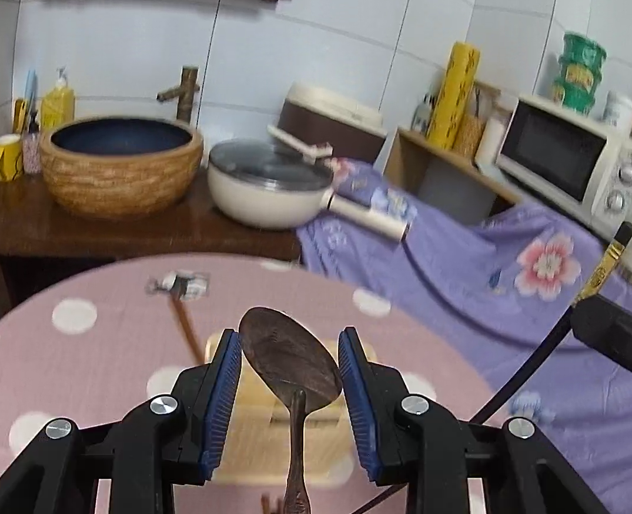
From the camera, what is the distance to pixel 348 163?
0.92 meters

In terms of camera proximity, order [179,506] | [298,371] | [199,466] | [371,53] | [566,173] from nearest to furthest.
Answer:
[199,466], [298,371], [179,506], [566,173], [371,53]

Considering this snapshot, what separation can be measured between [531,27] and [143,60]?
1195 mm

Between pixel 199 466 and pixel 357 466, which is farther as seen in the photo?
pixel 357 466

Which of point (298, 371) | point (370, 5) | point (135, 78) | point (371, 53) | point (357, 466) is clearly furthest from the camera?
point (371, 53)

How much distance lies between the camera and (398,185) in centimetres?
134.7

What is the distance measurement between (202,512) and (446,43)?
143.5cm

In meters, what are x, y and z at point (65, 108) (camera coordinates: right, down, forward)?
(-0.663, -0.394, 0.732)

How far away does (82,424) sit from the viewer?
303 mm

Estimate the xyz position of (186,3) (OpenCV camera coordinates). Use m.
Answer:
(-0.339, -0.686, 0.753)

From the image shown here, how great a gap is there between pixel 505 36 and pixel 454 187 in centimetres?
58.9

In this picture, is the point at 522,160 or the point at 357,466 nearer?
the point at 357,466

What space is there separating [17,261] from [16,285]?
5.6cm

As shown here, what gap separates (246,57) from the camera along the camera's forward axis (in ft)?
2.99

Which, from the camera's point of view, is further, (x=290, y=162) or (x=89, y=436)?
(x=290, y=162)

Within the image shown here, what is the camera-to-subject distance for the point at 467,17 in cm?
105.1

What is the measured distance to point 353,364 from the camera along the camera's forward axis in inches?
3.91

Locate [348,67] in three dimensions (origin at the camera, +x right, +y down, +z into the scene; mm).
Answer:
(111, -599, 1036)

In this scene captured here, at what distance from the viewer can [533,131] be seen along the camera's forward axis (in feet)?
2.72

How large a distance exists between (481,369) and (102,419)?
691 mm

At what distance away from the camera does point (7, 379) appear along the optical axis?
29.9 cm

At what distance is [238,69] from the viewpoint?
3.030 ft

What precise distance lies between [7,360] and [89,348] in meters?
0.12
